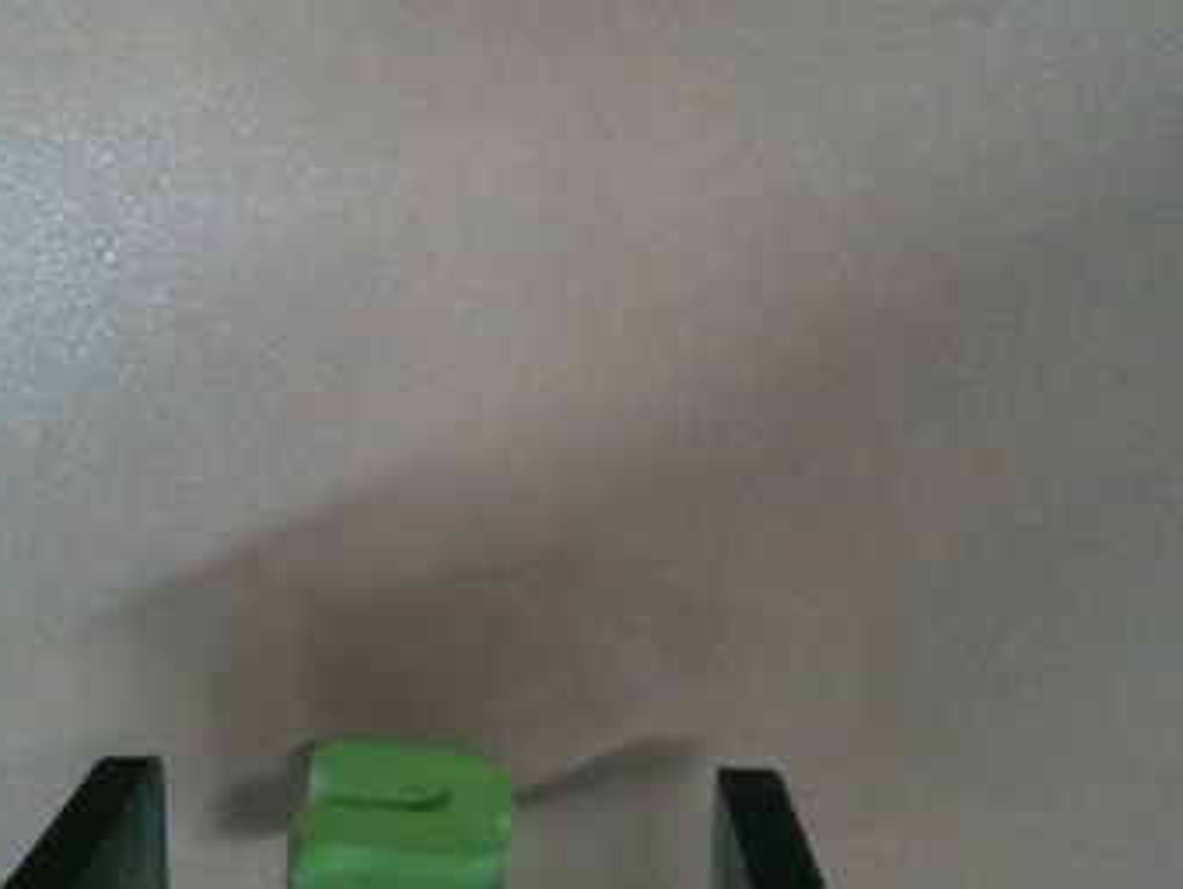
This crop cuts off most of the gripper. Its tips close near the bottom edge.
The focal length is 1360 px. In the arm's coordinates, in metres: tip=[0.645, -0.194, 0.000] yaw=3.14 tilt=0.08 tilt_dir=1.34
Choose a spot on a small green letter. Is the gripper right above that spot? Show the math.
Small green letter: pixel (400, 827)
Going straight down, the gripper lands at: (436, 864)
Gap right in the image ≈ -0.003 m
Gap up in the image ≈ 0.011 m
Image right, in the arm's axes = (cos(yaw), sin(yaw)) = (cos(3.14), sin(3.14)) = (-1.000, 0.002)
Image up, in the arm's axes = (-sin(yaw), cos(yaw)) = (-0.002, -1.000)
Move = gap right · image right + gap up · image up = -0.003 · (-1.000, 0.002) + 0.011 · (-0.002, -1.000) = (0.003, -0.011) m
New position = tip + move = (0.645, -0.194) + (0.003, -0.011) = (0.648, -0.205) m
Length of the move = √(0.003² + (-0.011)²) = 0.011 m
Lined up (within 0.02 m)? 0.011 < 0.02, so yes
